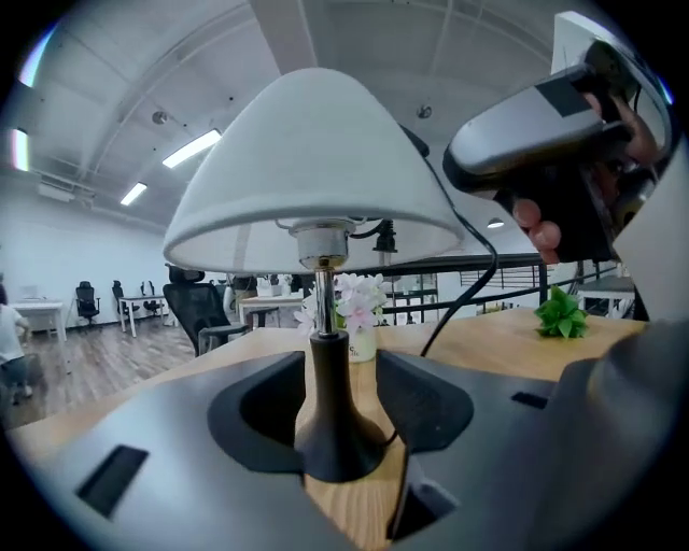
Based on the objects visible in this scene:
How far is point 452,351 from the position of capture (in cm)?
33.3

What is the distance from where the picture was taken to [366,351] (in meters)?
0.35

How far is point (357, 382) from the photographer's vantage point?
269mm

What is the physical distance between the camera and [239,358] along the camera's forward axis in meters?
0.35

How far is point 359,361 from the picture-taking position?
34.4 cm

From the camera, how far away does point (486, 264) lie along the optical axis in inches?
28.46

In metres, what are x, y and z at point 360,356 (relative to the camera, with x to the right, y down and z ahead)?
(0.036, 0.188, 0.344)

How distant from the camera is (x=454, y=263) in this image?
2.445 ft

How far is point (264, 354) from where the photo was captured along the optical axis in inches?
15.44

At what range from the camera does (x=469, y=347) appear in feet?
1.09
